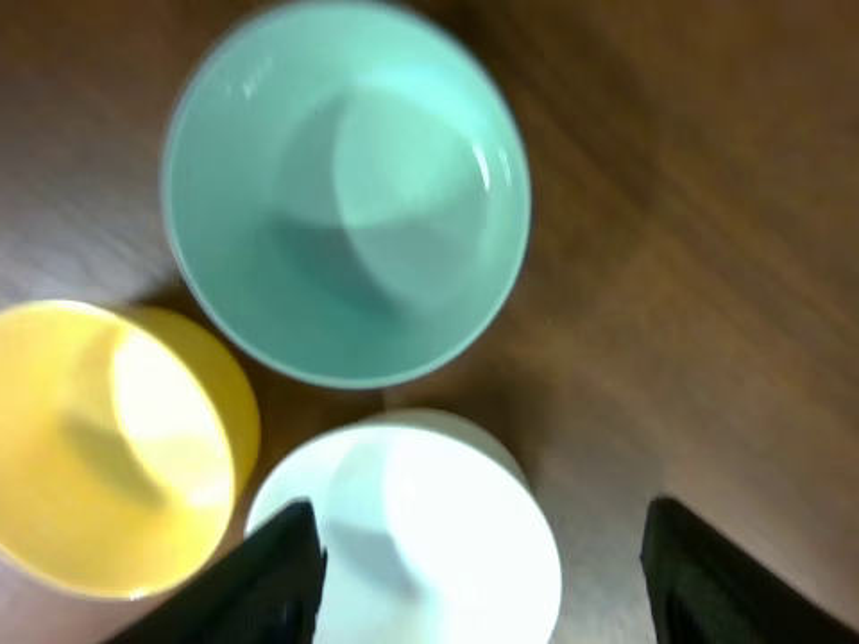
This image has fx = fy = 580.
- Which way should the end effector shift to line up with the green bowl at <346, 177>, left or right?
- Confirmed: left.
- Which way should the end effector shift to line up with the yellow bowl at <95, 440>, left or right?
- Confirmed: left.
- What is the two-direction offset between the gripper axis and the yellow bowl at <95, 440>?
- Move the gripper 17.9 cm left and 9.2 cm down.
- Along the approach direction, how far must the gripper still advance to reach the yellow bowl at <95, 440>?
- The yellow bowl at <95, 440>: 14.1 cm.
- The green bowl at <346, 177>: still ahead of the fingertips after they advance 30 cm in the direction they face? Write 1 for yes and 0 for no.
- 0
